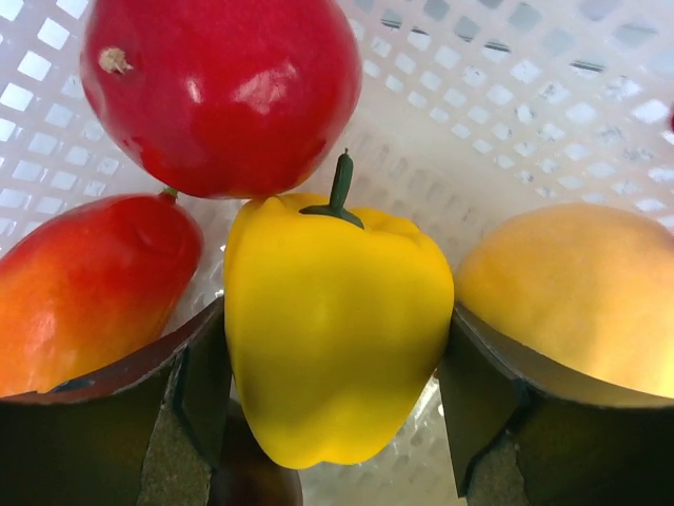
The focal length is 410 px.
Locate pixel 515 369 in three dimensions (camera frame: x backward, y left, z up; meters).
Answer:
(-0.078, -0.033, -0.022)

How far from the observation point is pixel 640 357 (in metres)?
0.107

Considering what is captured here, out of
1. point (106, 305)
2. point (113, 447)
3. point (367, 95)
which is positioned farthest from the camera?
point (367, 95)

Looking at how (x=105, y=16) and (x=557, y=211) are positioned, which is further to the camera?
(x=557, y=211)

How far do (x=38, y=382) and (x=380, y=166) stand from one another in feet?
0.465

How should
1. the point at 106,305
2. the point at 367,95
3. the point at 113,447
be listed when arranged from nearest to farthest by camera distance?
1. the point at 113,447
2. the point at 106,305
3. the point at 367,95

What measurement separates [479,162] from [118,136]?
135 millimetres

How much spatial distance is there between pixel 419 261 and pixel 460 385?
0.107 feet

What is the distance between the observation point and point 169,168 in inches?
4.45

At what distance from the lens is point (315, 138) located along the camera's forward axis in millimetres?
115

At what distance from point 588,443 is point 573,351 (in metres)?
0.061

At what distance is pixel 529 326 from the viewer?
0.113 metres

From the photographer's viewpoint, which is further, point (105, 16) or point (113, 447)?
point (105, 16)

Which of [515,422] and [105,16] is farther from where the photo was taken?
[105,16]

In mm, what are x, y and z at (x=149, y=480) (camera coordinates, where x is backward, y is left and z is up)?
(-72, 34, -40)

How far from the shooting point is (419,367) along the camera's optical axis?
0.111m

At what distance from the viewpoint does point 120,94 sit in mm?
102

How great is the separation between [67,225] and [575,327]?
15.2cm

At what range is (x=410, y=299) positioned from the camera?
0.343ft

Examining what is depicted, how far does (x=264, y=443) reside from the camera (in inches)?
4.51

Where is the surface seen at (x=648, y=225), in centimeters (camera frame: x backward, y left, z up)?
(-12.3, -9.2, 0.9)

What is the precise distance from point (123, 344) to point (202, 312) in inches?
1.43

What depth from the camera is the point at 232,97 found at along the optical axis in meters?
0.099
